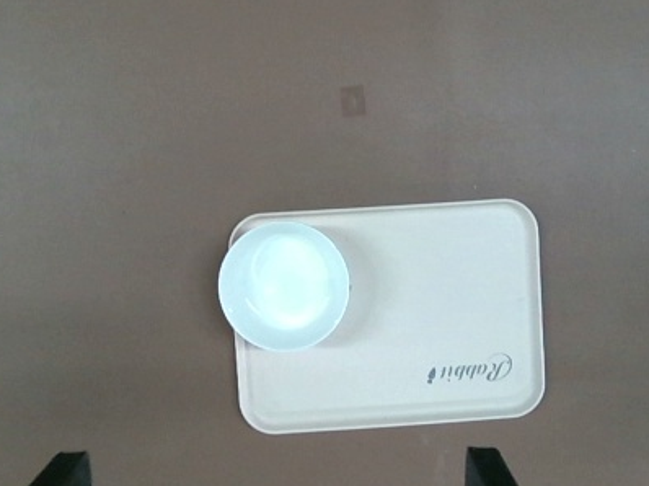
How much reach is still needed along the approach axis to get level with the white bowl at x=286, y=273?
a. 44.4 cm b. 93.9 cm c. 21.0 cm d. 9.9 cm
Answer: a
